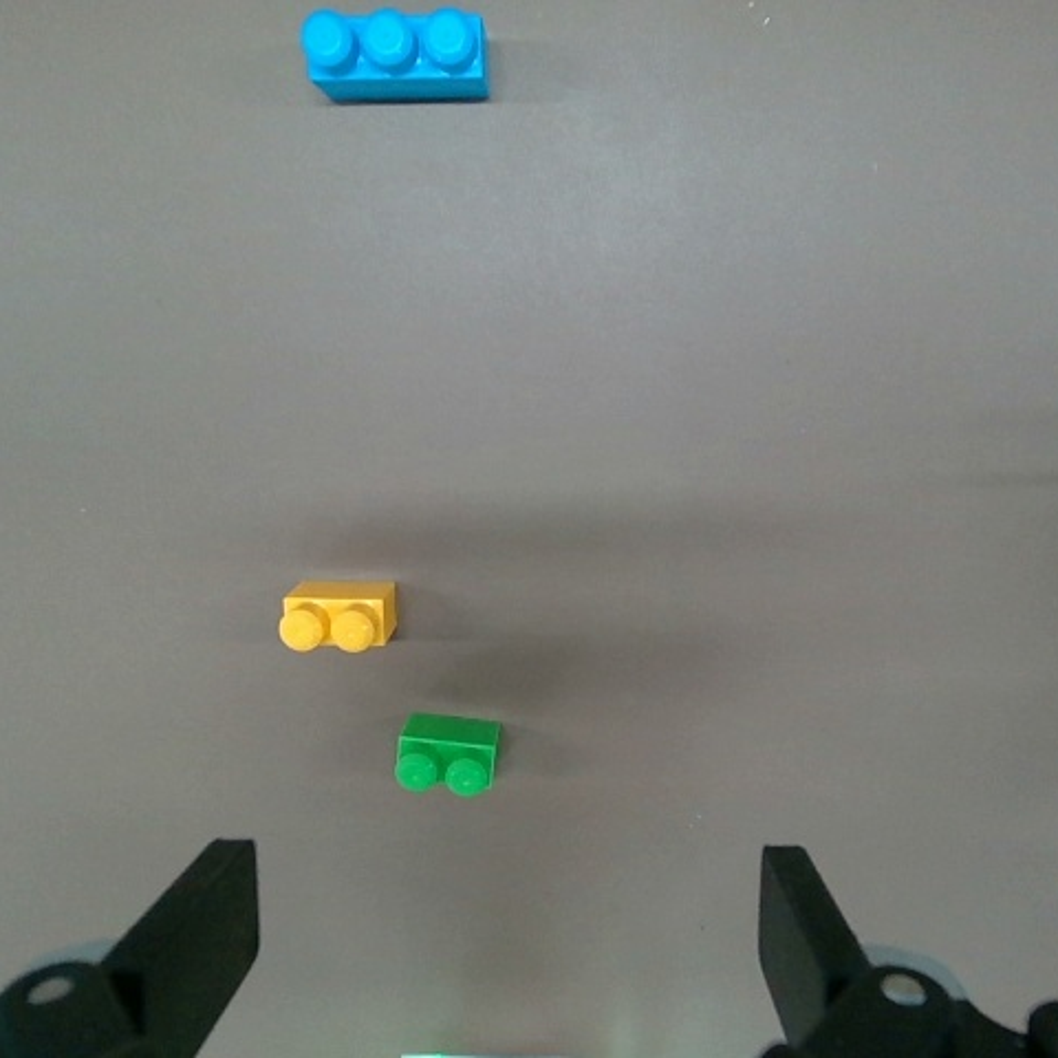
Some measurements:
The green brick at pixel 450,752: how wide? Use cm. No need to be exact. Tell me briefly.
6 cm wide.
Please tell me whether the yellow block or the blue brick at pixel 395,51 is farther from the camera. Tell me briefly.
The more distant is the yellow block.
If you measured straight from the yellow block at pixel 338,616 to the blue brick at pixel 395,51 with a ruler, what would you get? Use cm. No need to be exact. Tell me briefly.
Best guess: 32 cm.
